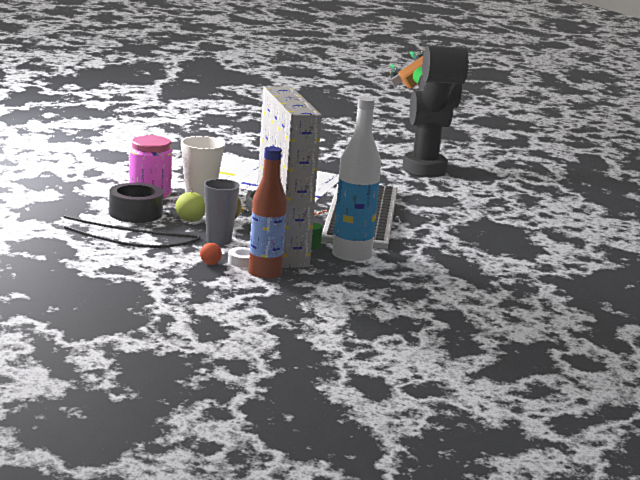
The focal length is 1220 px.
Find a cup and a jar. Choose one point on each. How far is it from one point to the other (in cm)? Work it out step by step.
Cup: pixel (220, 209), depth ≈ 227.3 cm
Jar: pixel (151, 161), depth ≈ 247.6 cm
Offset across the image ≈ 18.7 cm
Depth offset = 247.6 − 227.3 = 20.3 cm
Total distance = √(offset across the image² + depth offset²) = √(18.7² + 20.3²) = 27.6 cm
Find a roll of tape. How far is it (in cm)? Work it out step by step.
Location: (135, 202)
Edge pixels: (109, 202), (162, 202)
Span in the image = 162 − 109 = 53 px
Physical span ≈ 10.2 cm
Distance = focal length × physical span ÷ span in the image = 1220 × 10.2 ÷ 53 = 234.8 cm
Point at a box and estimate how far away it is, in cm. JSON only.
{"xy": [297, 164], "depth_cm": 215.6}
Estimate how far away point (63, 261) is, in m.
2.172
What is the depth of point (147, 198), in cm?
237.7
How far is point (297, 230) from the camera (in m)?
2.202
